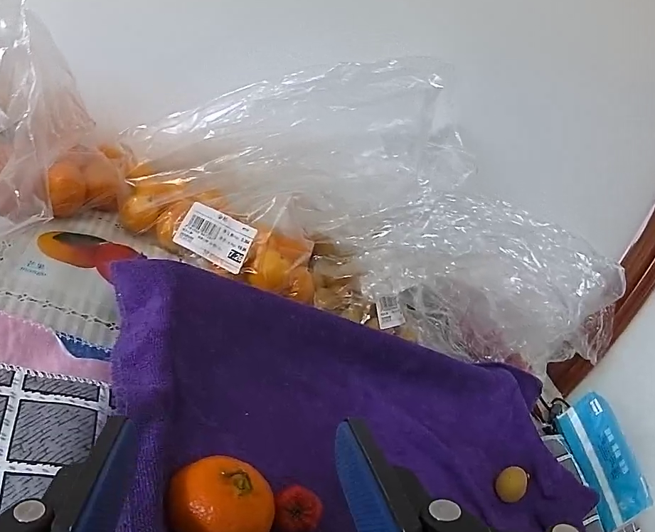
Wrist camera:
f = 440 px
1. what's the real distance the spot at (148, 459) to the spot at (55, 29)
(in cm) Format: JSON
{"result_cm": 36.1}
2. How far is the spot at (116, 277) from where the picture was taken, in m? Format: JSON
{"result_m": 0.225}
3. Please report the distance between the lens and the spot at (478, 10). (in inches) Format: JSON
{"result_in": 14.9}
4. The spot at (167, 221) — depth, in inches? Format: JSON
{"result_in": 12.3}
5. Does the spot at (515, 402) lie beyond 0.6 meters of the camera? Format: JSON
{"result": false}
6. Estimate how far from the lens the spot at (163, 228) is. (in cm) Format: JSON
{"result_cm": 31.0}
